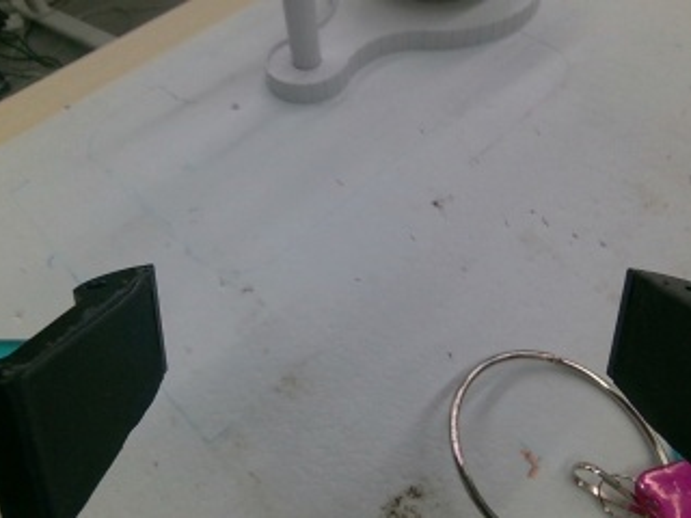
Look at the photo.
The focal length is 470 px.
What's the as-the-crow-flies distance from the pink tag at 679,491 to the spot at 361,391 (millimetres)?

128 mm

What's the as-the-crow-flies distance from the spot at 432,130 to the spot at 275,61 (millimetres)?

120 mm

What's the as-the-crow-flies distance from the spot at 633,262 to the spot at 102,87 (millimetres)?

364 mm

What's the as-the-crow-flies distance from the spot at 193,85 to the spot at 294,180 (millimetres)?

123 mm

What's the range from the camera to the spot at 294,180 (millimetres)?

282 mm

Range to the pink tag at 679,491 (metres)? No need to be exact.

0.18 m

